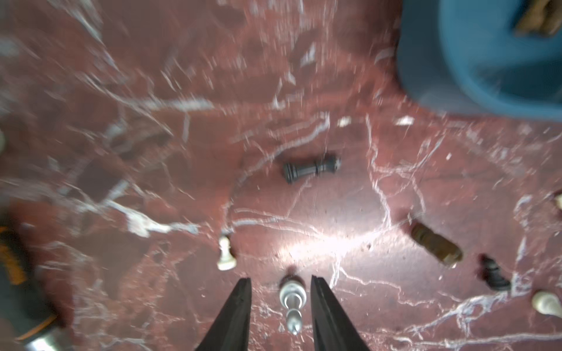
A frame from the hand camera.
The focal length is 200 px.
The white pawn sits 9.4 cm from the gripper's fingertips.
